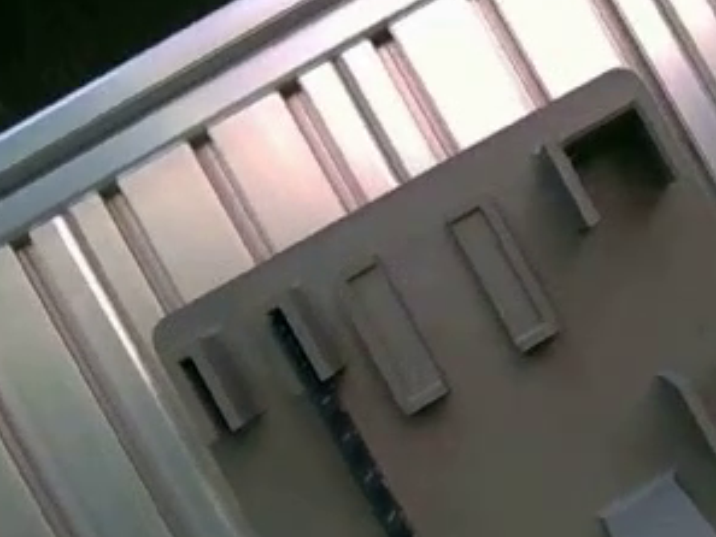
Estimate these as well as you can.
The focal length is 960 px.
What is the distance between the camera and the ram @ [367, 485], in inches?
13.4 in

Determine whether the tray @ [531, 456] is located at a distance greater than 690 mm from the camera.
no

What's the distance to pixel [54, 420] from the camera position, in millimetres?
383 mm

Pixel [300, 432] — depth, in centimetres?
36.3 cm

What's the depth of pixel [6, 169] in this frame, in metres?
0.383 m

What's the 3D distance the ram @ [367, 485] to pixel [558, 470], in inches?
2.8 in

